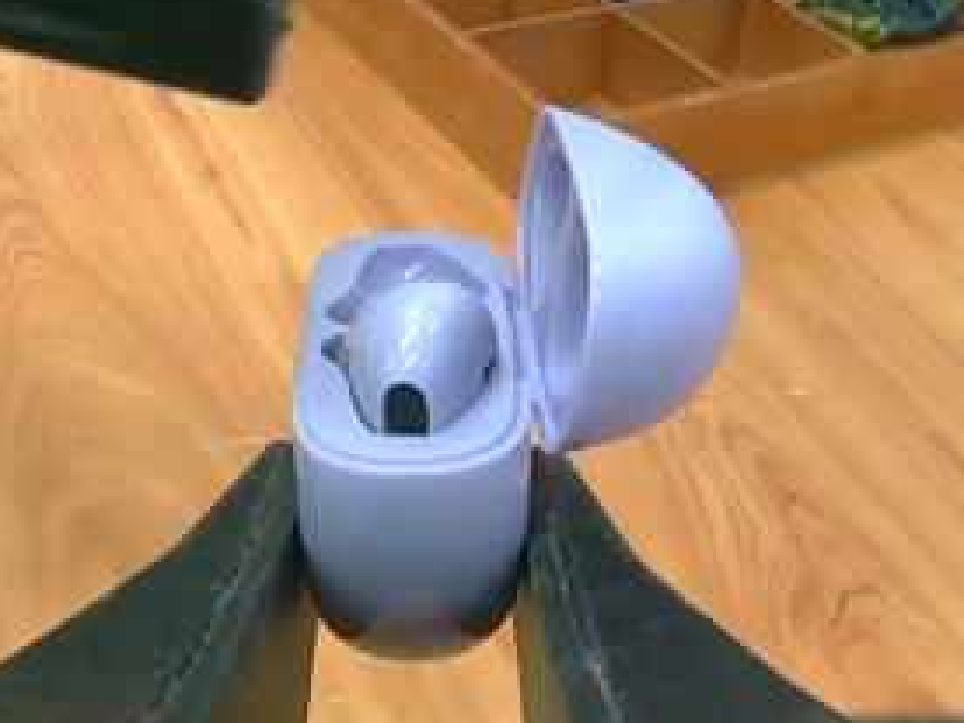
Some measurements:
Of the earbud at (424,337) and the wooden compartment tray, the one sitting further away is the wooden compartment tray.
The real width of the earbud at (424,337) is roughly 0.013 m.
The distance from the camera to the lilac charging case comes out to 0.107 m.
